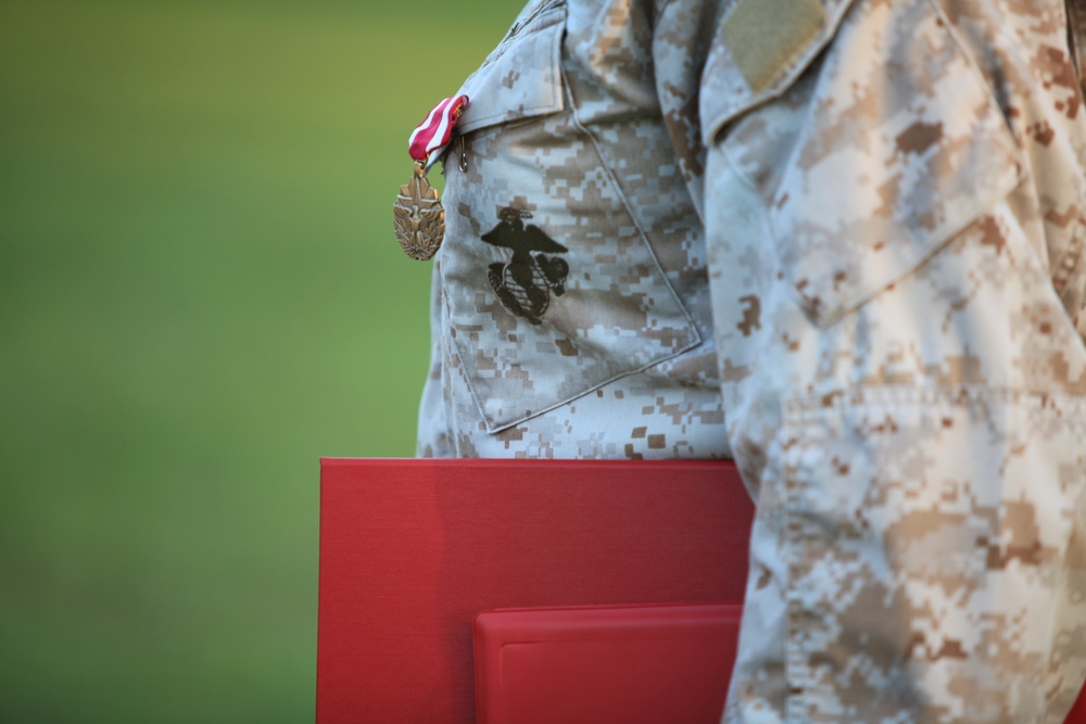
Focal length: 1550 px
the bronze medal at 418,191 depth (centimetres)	67.7
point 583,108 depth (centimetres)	59.7
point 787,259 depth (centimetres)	49.6
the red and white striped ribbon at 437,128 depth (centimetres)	64.4
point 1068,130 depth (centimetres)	52.3
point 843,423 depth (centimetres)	48.3
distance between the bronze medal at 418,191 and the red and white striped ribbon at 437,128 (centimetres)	4.1
